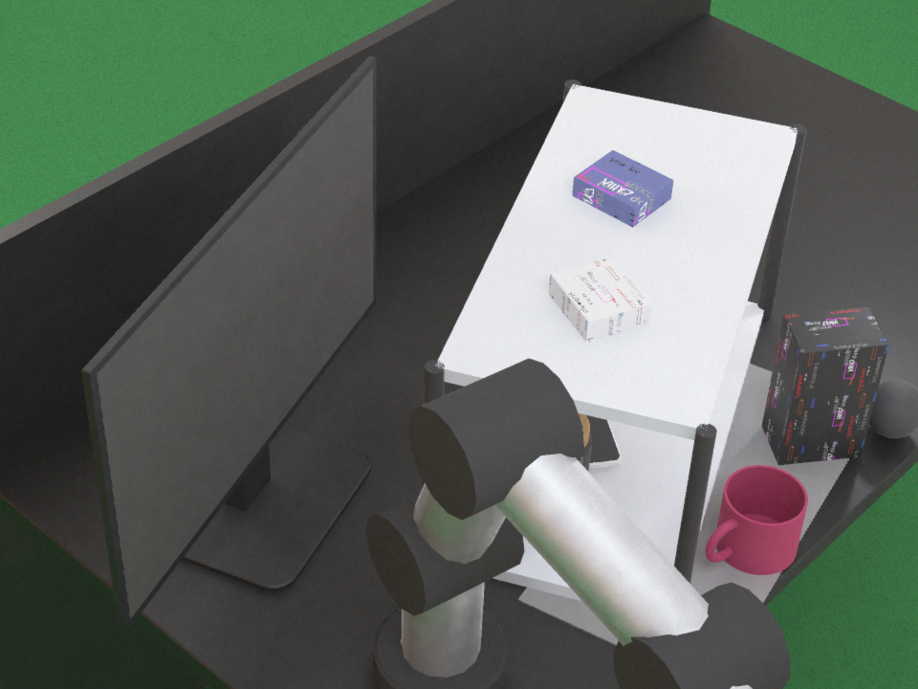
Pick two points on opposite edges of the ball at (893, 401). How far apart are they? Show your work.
Physical size: about 6.5 cm
Endpoints: (893, 379), (893, 437)
Size in the image = 437 - 379 = 58 px
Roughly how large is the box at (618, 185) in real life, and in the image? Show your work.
Physical size: about 8.9 cm
Endpoints: (584, 169), (659, 206)
Size in the image = sqrt((659 - 584)^2 + (206 - 169)^2) = 84 px
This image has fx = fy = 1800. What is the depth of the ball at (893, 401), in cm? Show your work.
Distance = focal length * physical size / size in the image = 1800 * 6.5 / 58 = 201.7 cm
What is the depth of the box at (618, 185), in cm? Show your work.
Distance = focal length * physical size / size in the image = 1800 * 8.9 / 84 = 190.7 cm
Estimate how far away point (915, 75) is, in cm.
386.6
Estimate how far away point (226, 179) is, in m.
2.088
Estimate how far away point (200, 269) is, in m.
1.629
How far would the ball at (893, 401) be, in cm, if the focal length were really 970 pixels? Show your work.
Distance = focal length * physical size / size in the image = 970 * 6.5 / 58 = 108.7 cm
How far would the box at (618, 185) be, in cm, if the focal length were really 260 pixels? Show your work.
Distance = focal length * physical size / size in the image = 260 * 8.9 / 84 = 27.5 cm
